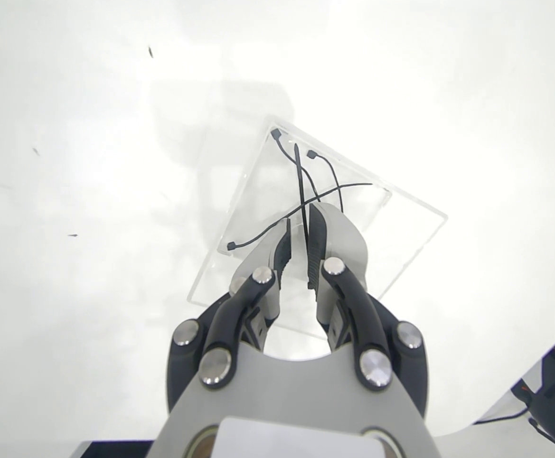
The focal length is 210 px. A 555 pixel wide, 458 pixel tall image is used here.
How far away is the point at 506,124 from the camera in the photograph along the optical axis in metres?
0.108

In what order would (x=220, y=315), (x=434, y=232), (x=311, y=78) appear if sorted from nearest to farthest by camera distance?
(x=220, y=315)
(x=311, y=78)
(x=434, y=232)

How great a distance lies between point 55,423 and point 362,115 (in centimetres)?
36.0

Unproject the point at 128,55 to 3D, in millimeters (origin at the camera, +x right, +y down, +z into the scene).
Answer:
(-65, -77, 96)

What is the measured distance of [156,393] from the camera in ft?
0.694

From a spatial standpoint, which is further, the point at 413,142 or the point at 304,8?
the point at 413,142

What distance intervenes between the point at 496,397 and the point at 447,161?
33.1 centimetres

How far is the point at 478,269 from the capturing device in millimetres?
158

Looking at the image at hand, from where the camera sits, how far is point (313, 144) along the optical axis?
114 mm

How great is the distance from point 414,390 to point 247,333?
0.169ft

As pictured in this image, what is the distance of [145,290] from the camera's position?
0.158 metres

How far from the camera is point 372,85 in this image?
0.100 metres

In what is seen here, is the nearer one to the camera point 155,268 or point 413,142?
point 413,142

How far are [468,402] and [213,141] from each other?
0.399 metres

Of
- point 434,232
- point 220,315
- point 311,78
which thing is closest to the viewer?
point 220,315

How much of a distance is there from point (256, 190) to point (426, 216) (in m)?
0.116

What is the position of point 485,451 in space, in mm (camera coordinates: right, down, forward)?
(1944, 2069, 1889)

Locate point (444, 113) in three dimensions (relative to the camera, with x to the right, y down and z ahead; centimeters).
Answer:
(9.4, -6.5, 10.6)

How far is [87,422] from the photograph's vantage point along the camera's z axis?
0.737ft

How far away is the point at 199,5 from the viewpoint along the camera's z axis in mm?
87

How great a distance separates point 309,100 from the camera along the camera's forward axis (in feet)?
0.339

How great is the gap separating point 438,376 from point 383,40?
1.016 ft

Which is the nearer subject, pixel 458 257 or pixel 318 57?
pixel 318 57
